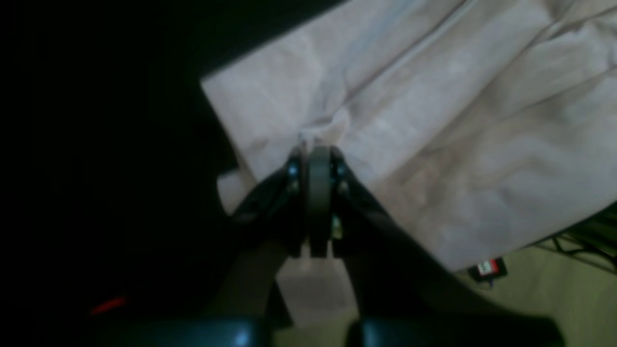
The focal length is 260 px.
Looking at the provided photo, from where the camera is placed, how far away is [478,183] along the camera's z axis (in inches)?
6.29

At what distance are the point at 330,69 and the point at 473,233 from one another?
0.135 meters

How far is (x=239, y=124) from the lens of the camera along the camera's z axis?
0.537ft

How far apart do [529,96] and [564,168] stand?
0.048m

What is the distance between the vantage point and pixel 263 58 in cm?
16.9

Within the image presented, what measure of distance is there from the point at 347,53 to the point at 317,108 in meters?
0.038

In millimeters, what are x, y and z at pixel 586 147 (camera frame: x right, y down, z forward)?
(159, -17, 149)

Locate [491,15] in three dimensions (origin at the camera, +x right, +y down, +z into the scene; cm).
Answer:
(10.3, -9.2, 14.9)

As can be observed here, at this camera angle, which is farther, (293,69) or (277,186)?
(293,69)

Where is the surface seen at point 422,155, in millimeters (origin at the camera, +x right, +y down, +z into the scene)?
(67, -12, 162)

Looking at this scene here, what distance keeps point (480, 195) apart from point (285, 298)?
0.465 feet

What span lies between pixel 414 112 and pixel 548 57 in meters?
0.085

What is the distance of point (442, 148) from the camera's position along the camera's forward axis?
0.521 feet

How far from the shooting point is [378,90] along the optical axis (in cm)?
14.9

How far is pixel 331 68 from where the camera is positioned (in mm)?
164

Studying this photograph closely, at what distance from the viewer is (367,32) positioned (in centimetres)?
16.0

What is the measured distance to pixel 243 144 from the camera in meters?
0.164

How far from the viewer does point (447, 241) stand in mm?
164

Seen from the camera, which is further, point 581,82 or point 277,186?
point 581,82

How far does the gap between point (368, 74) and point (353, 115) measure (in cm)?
2.9

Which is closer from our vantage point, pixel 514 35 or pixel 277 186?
pixel 277 186
